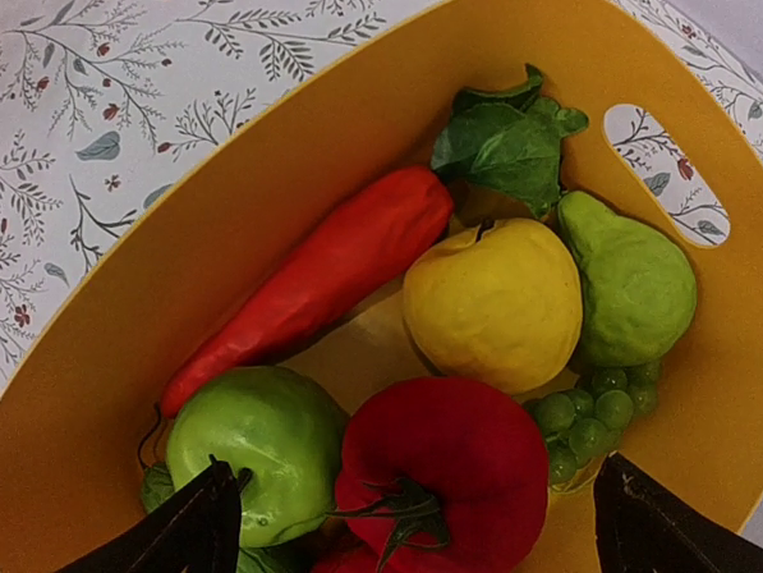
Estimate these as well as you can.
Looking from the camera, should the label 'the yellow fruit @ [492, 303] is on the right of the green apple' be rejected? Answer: no
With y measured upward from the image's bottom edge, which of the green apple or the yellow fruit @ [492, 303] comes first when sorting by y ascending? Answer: the green apple
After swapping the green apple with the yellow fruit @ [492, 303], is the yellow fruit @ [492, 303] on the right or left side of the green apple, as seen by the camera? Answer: left
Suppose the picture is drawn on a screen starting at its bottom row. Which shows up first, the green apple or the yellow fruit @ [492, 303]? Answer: the green apple
